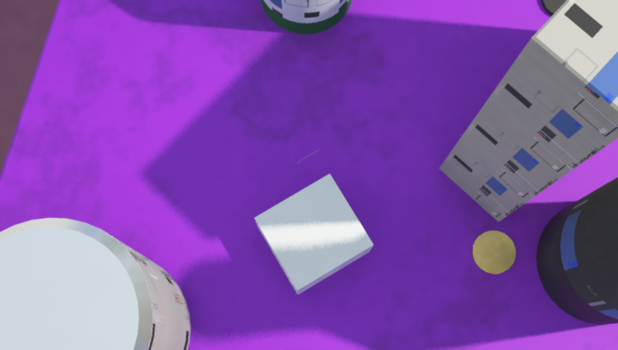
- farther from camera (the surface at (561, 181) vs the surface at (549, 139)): The surface at (561, 181)
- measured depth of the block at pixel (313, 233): 39 cm
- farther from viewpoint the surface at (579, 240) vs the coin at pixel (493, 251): The coin at pixel (493, 251)
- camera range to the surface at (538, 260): 41 cm
